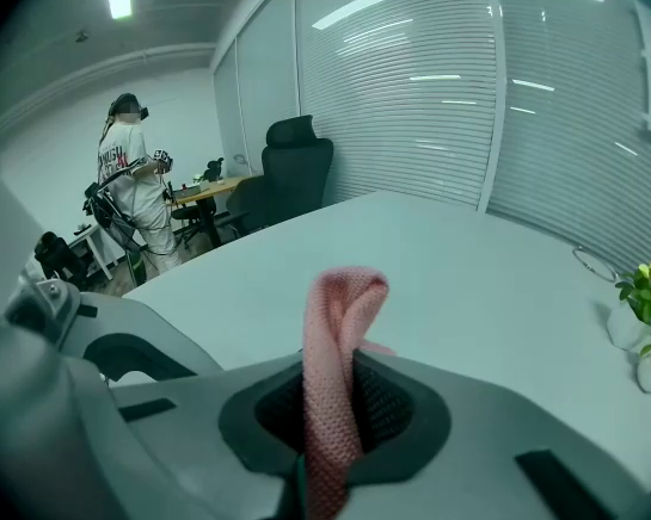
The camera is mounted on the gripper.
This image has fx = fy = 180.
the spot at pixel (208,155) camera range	214.2 cm.
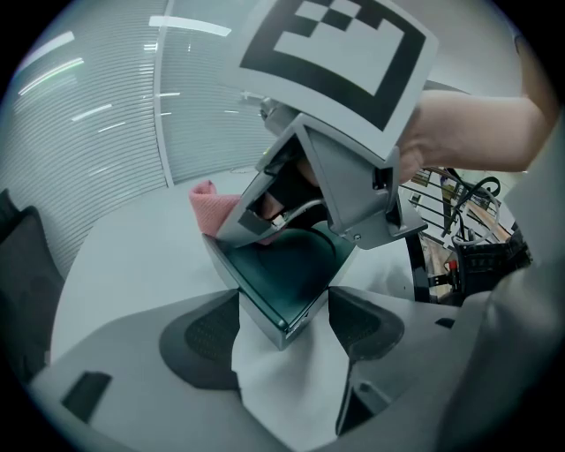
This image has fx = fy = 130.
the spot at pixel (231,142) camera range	74.1 cm.
